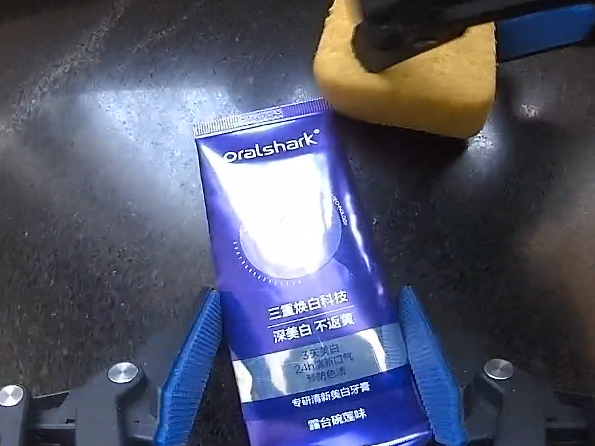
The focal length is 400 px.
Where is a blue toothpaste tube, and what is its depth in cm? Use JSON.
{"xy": [332, 409], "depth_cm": 9.6}
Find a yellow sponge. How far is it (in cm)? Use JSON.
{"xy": [441, 93], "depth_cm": 12.1}
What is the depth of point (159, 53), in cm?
17.2
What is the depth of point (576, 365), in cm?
11.5
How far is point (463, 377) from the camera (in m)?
0.077
